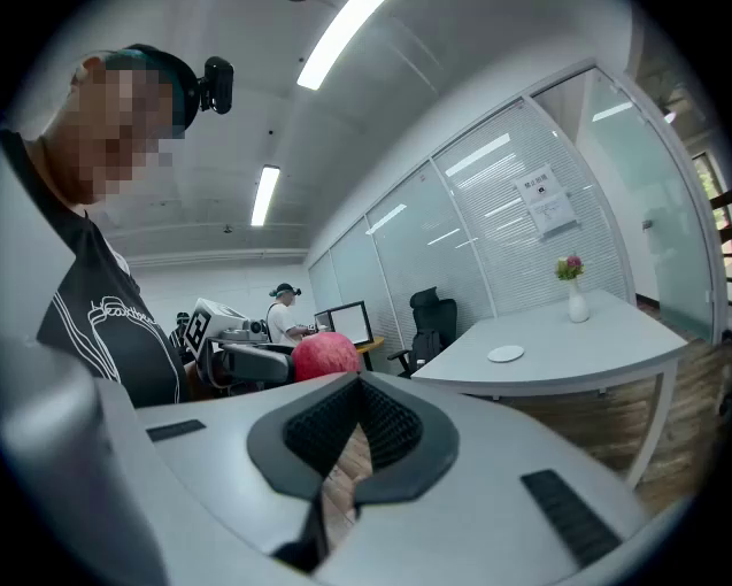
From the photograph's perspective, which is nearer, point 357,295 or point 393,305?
point 393,305

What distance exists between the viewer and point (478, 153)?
1137mm

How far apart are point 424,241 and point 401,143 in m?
1.313

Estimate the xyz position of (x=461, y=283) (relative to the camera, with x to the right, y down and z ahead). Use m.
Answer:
(0.892, -0.089, 1.504)

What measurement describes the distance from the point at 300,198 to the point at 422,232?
284.6 centimetres

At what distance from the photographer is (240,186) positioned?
95.25 inches

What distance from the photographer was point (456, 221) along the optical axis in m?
1.445

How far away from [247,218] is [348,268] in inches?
105.35

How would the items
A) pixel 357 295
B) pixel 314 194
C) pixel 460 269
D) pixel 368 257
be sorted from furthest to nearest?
pixel 314 194
pixel 357 295
pixel 368 257
pixel 460 269

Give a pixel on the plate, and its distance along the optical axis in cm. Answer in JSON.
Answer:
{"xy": [503, 354], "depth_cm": 61.1}

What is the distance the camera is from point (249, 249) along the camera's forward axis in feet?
10.034

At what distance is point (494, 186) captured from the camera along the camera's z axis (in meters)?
1.120

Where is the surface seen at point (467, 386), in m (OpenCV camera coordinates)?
(0.381, 0.355, 0.558)

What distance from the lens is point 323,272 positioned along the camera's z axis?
3.519m

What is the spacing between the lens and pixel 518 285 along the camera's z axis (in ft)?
3.671

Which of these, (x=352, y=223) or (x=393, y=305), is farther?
(x=352, y=223)

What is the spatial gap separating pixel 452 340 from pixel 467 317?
0.286 meters

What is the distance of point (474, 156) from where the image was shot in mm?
1177
